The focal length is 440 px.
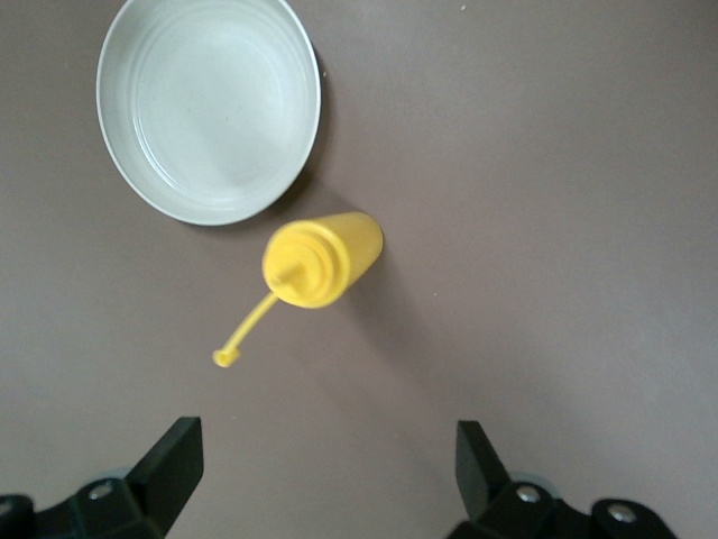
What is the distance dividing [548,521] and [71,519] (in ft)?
0.352

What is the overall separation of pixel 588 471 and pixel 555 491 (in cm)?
3.3

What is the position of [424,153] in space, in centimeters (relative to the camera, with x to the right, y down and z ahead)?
(5.0, -9.5, 34.8)

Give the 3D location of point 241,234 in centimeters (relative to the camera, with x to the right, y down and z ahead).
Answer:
(-10.8, -3.4, 39.2)

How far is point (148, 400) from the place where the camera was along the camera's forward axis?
0.446m

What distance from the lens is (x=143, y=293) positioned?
424mm

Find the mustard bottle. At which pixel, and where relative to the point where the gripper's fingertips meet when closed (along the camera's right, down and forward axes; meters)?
(319, 261), offset (-0.011, -0.065, 0.060)

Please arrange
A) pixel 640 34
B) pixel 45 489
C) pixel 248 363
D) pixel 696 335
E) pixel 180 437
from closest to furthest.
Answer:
pixel 180 437, pixel 640 34, pixel 696 335, pixel 248 363, pixel 45 489

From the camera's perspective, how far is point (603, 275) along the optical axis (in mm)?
338

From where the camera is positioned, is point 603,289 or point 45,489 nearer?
point 603,289

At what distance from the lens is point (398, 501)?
1.340 feet

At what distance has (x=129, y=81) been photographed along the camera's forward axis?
374 mm

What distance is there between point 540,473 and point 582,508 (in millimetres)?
48

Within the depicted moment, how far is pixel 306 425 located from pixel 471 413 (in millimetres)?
154

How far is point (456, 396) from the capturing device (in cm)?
37.7

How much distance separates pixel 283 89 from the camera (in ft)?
1.162

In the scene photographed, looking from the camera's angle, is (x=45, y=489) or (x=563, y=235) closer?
(x=563, y=235)

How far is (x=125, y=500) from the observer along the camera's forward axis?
0.104m
